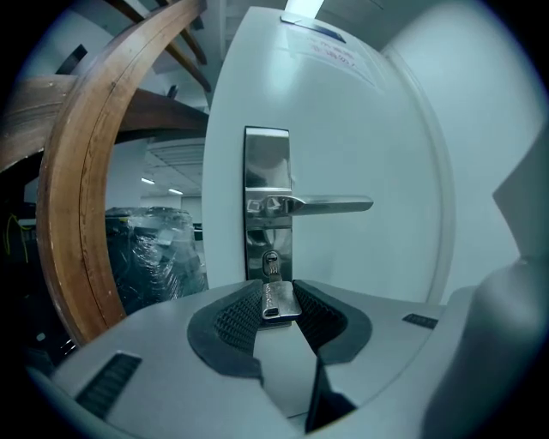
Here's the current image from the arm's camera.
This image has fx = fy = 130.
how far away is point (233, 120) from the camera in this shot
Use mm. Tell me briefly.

The distance from the camera to point (233, 120) is 165 mm.

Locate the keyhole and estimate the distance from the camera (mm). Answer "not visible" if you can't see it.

(269, 261), 168 mm

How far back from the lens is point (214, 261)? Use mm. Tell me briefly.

The camera sees point (214, 261) at a depth of 163 mm.

